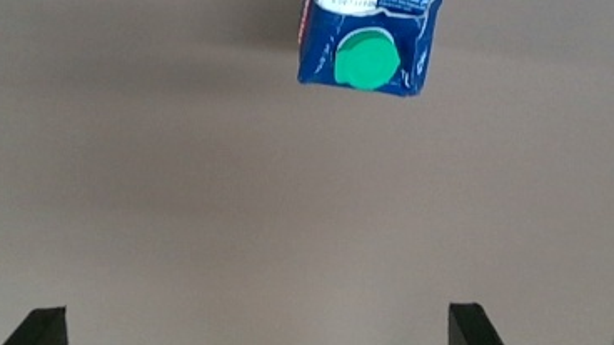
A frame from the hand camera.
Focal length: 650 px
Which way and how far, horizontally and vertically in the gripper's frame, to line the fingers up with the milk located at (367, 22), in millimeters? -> 48 mm to the right / 70 mm up.
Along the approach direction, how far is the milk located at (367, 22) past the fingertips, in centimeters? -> 18.4 cm.
